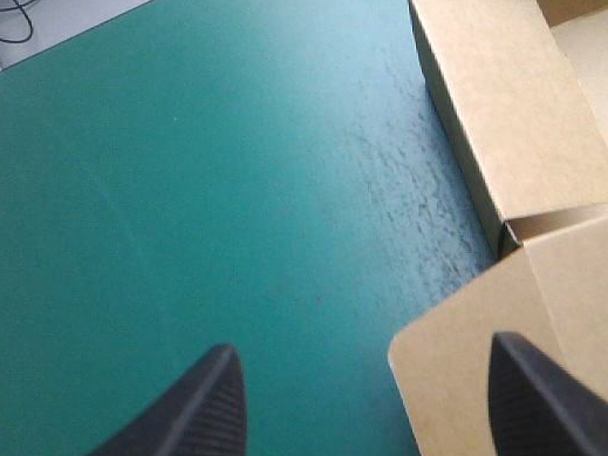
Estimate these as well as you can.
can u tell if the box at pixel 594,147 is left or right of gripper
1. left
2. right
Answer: 2.
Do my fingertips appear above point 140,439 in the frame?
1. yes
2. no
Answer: 1.
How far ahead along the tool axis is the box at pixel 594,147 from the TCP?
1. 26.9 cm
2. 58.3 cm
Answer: 1.
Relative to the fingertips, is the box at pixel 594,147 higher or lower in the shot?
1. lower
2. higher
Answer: 2.
